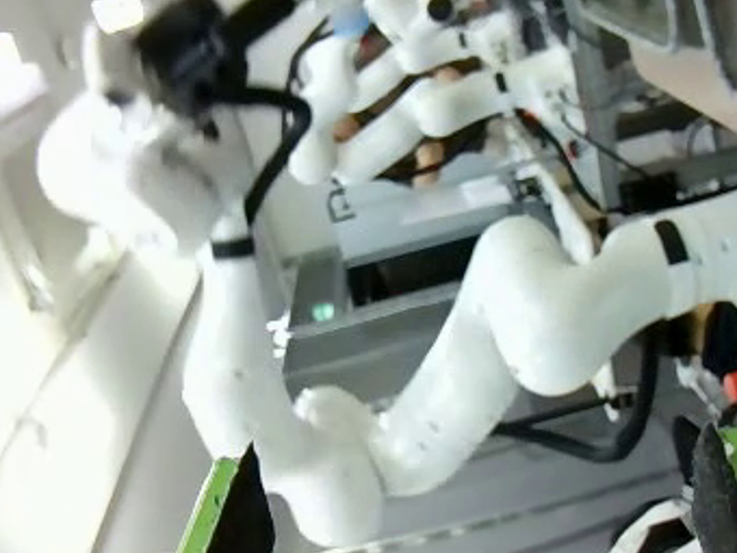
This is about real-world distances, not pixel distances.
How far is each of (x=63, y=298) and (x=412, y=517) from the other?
235.0 cm

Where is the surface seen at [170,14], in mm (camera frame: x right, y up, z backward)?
(-165, 213, -616)

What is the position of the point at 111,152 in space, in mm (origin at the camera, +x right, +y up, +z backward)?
(-225, 106, -664)

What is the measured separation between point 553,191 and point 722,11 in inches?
61.68

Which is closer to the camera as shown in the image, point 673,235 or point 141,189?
point 141,189

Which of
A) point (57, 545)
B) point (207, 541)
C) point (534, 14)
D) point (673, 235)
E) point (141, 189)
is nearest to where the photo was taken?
point (207, 541)

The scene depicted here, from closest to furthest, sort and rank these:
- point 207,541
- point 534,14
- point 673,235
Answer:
point 207,541 < point 673,235 < point 534,14

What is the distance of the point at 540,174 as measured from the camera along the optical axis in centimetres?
212.7

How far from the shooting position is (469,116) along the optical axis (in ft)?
5.785

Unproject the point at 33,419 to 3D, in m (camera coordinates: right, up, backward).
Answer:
(-1.055, -0.450, -2.322)

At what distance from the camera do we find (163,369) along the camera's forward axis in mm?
3527

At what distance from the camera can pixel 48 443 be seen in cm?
238.0

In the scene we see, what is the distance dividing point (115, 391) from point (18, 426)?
0.707 m

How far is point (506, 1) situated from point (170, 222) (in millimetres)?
1749

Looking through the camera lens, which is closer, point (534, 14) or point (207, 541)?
point (207, 541)

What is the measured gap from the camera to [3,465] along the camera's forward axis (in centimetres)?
211.5

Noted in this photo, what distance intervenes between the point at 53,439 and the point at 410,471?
1914mm

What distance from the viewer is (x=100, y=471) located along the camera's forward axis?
2.653m

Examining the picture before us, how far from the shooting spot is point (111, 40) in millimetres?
597

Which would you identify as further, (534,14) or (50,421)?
(50,421)

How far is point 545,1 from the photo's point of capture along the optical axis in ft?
5.800

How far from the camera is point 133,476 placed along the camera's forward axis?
9.668 feet

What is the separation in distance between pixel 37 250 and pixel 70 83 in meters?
0.901
